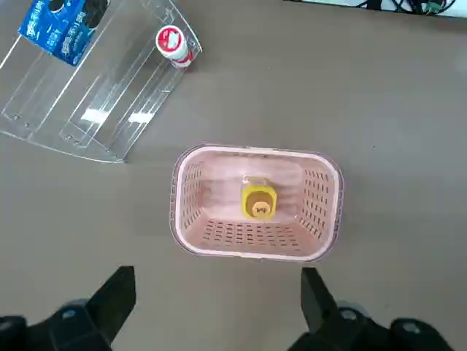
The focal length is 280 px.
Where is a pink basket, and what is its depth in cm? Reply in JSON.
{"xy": [209, 226], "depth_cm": 62.4}
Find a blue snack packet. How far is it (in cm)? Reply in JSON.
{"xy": [60, 25], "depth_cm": 38.6}
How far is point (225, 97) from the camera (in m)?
0.649
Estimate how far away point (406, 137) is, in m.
0.656
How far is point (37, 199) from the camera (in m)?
0.674
